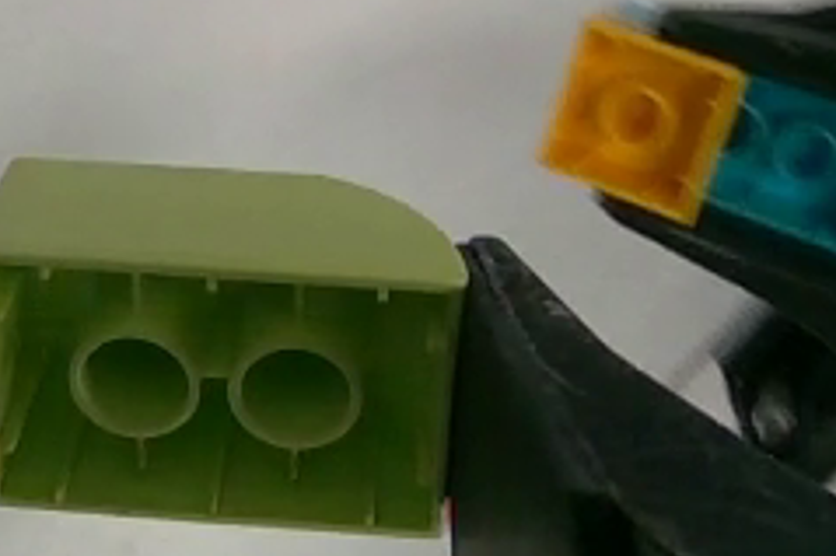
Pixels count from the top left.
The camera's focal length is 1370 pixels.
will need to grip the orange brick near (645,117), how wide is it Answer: From the image, the width of the orange brick near (645,117) is estimated at 32 millimeters.
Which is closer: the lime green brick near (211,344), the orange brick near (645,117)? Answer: Depth-wise, of the lime green brick near (211,344) and the orange brick near (645,117), the nearer is the lime green brick.
